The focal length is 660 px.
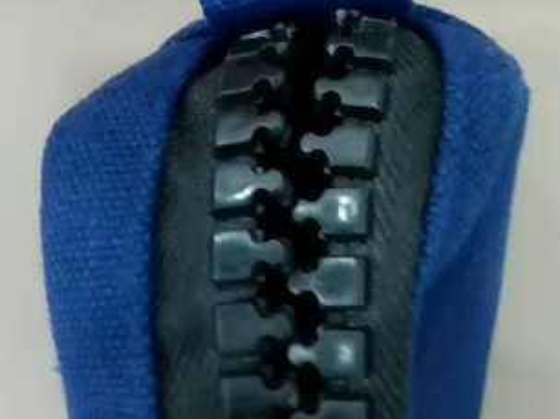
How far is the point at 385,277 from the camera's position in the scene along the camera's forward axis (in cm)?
7.7

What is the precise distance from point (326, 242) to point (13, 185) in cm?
11.1

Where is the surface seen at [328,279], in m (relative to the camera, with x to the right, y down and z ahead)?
(0.006, 0.008, 0.076)

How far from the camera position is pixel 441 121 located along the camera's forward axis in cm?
8.5

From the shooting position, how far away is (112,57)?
0.511ft

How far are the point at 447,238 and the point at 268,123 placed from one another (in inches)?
1.09

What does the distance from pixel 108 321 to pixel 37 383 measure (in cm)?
10.3

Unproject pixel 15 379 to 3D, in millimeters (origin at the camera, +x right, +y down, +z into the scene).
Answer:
(-73, 46, 168)

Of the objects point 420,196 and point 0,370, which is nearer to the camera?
point 420,196

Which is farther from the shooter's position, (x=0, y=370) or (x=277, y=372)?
(x=0, y=370)

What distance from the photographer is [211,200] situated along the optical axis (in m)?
0.08

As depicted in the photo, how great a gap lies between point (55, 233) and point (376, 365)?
44 millimetres

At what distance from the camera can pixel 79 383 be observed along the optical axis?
0.265ft

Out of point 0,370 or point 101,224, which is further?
point 0,370

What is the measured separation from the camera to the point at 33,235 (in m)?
0.16

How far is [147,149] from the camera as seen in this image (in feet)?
0.27

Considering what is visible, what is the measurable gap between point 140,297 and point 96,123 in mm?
25

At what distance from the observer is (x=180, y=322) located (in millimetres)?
79

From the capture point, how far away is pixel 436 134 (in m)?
0.09

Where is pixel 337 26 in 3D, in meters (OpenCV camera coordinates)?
(0.008, -0.025, 0.088)
